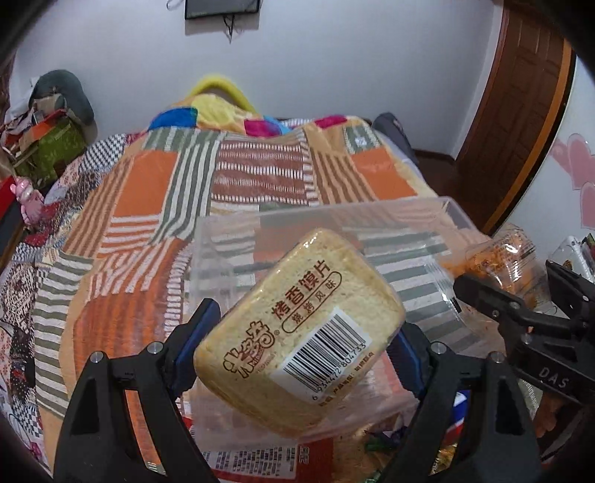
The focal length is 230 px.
[request] the surface at (391, 221) further than 10 centimeters from cam
Yes or no?
[reply] Yes
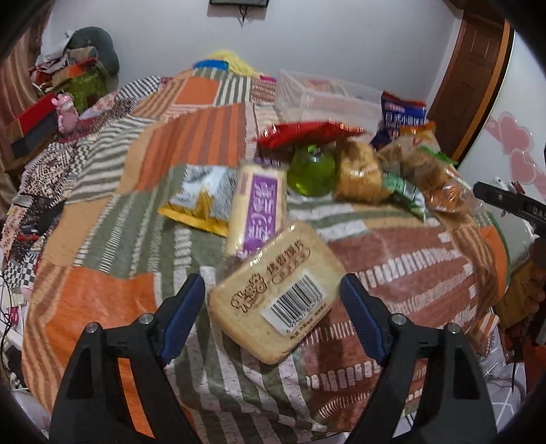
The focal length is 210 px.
[request] the surface at (195, 383) further than 8 centimeters from cam
Yes or no?
[reply] Yes
